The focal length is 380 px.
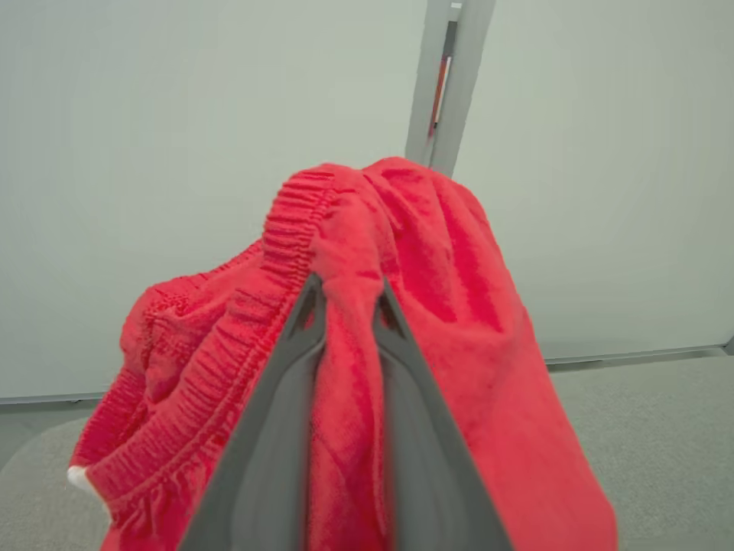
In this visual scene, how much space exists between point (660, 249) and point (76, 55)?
101.9cm

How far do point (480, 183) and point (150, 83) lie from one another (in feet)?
1.599

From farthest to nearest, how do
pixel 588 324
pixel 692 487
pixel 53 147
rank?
pixel 588 324, pixel 53 147, pixel 692 487

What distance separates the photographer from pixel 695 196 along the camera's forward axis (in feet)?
2.293

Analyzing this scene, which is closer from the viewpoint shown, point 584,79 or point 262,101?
point 262,101

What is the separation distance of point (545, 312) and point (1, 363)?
1102mm

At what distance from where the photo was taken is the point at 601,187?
65.0 cm

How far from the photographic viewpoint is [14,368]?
656 millimetres

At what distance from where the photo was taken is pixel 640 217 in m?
0.707

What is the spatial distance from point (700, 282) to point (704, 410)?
0.491m

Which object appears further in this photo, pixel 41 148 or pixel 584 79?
pixel 584 79

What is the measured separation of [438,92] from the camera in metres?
0.506

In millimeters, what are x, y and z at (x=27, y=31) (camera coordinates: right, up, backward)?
(-384, 277, -364)

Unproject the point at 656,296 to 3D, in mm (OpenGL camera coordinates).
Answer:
(639, -46, -859)

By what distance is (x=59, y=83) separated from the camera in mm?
402

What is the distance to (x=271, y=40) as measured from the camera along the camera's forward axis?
1.394 feet

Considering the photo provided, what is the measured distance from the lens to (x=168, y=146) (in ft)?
1.555

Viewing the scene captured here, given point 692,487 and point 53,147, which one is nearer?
point 692,487

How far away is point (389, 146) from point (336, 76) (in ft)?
0.398

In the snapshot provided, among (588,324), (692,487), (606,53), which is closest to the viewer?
(692,487)

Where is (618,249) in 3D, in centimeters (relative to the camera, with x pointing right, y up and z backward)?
(48.4, 5.2, -74.6)

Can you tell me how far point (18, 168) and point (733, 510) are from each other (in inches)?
36.67

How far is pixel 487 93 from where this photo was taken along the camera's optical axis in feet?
1.698
